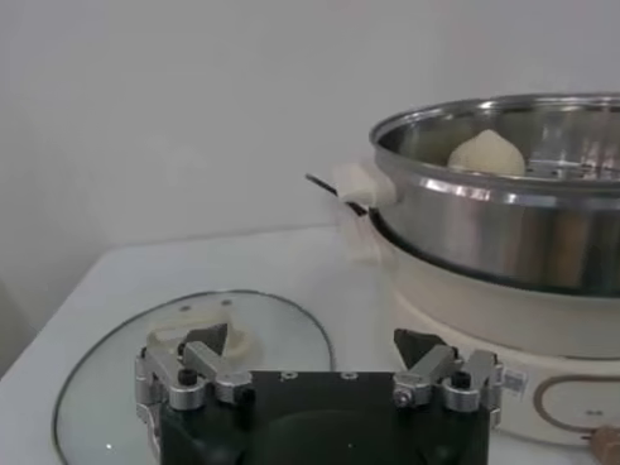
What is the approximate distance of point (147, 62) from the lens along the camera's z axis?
58.0 cm

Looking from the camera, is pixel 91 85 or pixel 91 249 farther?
pixel 91 249

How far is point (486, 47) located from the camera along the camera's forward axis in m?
0.601

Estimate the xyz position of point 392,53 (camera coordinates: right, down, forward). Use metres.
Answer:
(0.115, -0.253, 0.594)

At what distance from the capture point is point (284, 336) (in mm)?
468

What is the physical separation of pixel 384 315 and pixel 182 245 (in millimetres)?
400

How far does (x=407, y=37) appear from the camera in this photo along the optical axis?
586 mm

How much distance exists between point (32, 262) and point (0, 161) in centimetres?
18.4

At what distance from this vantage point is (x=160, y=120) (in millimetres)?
617

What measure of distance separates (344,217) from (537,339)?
17.00 inches

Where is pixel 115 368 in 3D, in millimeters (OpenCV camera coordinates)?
(-211, 147, 438)

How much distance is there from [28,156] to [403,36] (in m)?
0.595

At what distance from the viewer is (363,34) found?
0.581 metres

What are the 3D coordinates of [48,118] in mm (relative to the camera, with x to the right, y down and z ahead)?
(-396, -173, 606)

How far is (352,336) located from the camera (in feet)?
1.520

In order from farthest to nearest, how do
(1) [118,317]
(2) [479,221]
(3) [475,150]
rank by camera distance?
(1) [118,317], (3) [475,150], (2) [479,221]

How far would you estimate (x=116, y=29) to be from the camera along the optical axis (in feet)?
1.834

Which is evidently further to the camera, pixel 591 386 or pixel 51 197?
pixel 51 197

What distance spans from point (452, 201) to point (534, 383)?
0.145 meters

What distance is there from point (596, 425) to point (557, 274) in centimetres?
12.8

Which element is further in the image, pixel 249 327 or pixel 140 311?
pixel 140 311

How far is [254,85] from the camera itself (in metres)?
0.601

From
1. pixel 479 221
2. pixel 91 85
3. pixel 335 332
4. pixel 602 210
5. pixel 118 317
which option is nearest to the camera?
pixel 602 210
